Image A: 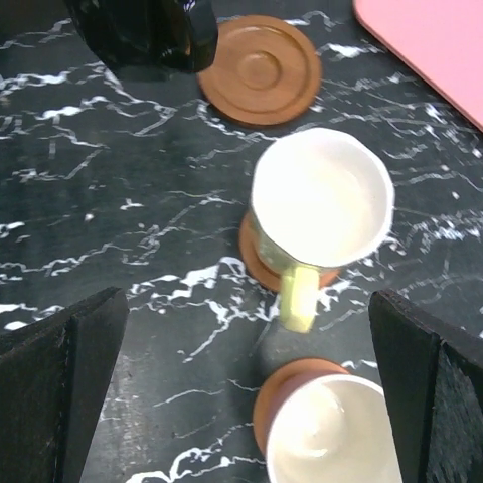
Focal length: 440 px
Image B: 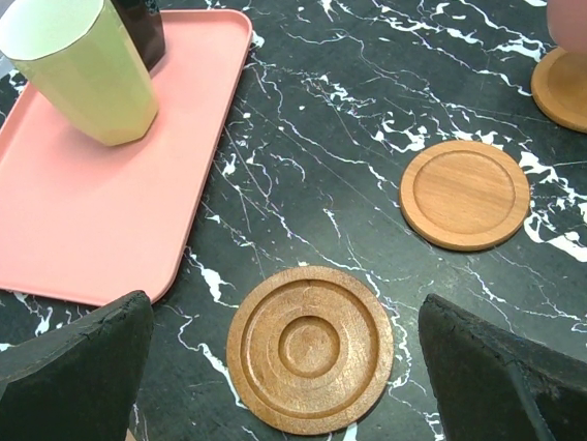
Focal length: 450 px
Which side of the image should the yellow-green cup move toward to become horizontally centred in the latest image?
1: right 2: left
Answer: 1
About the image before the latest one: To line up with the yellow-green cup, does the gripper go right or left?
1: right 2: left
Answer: 1
